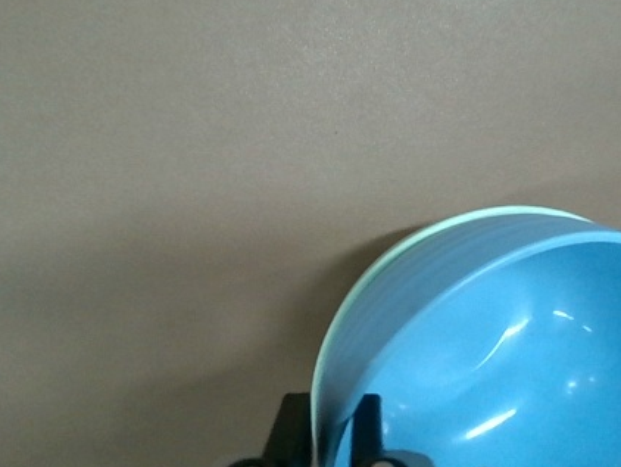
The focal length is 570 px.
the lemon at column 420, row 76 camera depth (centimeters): can't see any lemon
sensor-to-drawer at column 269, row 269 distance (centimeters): no drawer in this image
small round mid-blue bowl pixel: column 539, row 367
